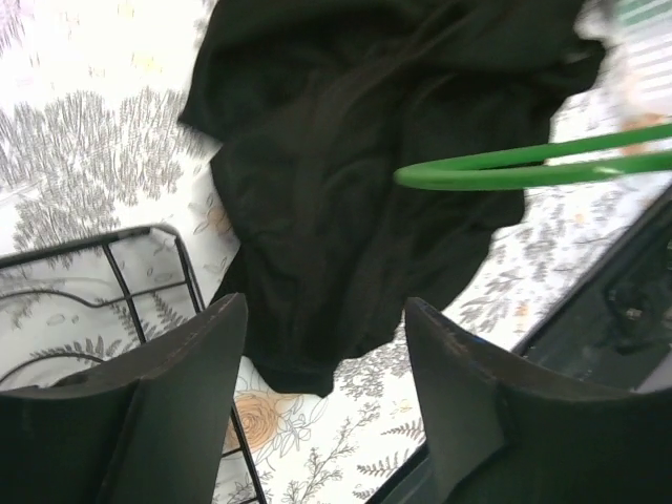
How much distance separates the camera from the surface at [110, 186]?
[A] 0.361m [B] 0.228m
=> B
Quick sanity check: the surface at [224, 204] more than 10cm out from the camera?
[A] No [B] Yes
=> B
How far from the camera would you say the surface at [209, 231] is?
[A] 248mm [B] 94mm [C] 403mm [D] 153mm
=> A
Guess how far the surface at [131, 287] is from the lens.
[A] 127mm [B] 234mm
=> B
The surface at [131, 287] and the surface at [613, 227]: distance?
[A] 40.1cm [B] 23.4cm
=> A
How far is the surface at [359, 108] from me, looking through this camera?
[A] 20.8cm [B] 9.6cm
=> A
